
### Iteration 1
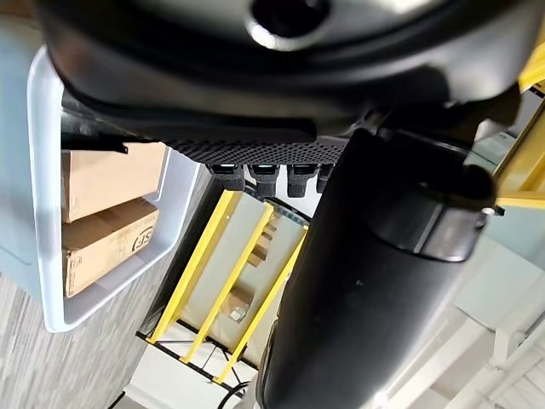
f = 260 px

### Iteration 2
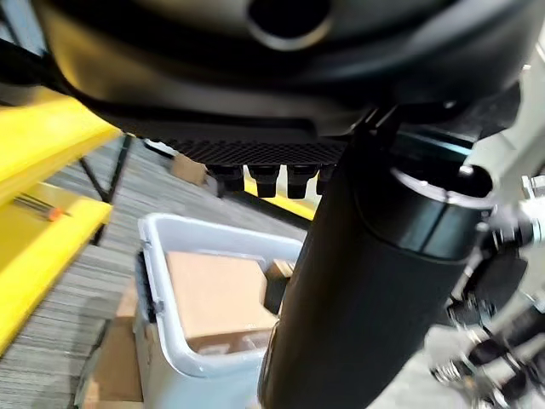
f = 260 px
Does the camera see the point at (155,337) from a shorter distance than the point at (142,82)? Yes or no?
No
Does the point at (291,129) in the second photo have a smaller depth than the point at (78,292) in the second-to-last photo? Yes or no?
Yes
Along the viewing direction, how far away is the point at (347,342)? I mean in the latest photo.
7.5 cm
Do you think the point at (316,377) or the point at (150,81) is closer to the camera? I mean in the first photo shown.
The point at (150,81)
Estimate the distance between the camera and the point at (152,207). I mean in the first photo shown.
72.3 cm
